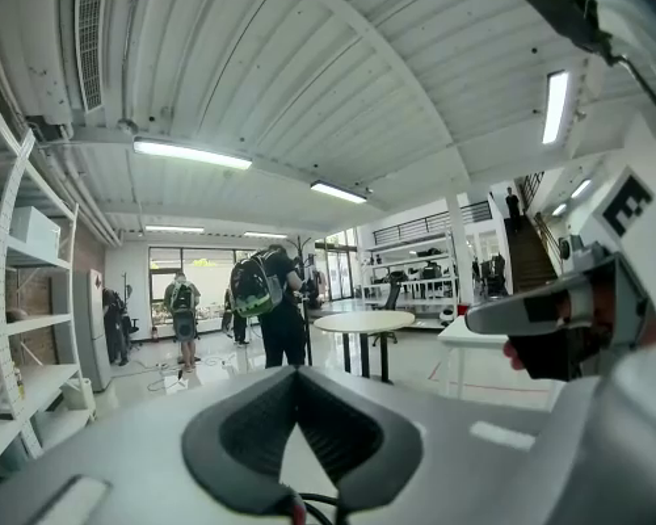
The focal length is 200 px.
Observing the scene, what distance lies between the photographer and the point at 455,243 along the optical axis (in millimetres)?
3737

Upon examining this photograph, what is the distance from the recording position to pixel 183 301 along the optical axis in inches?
93.74

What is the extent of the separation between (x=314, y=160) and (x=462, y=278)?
136.12 inches

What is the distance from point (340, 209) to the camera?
4724 millimetres

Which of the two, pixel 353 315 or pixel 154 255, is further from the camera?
pixel 154 255

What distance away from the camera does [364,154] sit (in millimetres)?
2721

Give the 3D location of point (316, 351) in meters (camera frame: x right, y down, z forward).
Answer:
(-0.163, 1.496, 3.159)

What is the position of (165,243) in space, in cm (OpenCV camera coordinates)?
(-402.0, -54.6, 399.6)

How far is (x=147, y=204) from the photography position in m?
2.69

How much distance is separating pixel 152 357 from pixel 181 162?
11.090ft

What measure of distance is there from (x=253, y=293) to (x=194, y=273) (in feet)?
14.07

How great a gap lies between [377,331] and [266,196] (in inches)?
123.56

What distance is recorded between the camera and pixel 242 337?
3.68 m

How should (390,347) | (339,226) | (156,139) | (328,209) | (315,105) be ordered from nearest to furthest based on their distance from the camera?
(156,139) < (315,105) < (390,347) < (328,209) < (339,226)

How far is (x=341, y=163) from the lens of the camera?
2895 millimetres

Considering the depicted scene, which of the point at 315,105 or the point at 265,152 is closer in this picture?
the point at 315,105

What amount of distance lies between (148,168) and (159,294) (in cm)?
324.0

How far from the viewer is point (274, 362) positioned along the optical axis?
4.729 ft

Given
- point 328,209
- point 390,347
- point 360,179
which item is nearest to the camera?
point 390,347

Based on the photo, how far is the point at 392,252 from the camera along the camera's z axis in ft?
15.10

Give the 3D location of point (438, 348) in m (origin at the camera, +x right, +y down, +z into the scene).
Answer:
(1.706, 1.260, 2.717)

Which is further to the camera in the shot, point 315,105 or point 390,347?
point 390,347

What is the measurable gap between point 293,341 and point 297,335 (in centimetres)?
5.9
